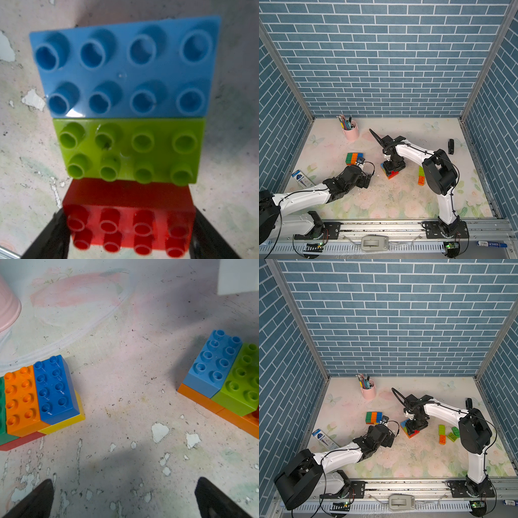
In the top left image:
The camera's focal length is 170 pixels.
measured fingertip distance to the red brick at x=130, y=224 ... 13 millimetres
